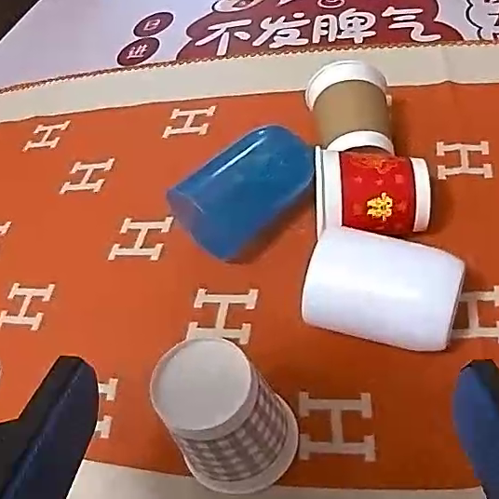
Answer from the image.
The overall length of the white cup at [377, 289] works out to 10 cm.
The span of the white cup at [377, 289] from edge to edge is 7 cm.
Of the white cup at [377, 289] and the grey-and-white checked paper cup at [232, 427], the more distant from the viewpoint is the white cup.
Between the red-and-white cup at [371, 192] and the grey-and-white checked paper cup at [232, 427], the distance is 19 cm.
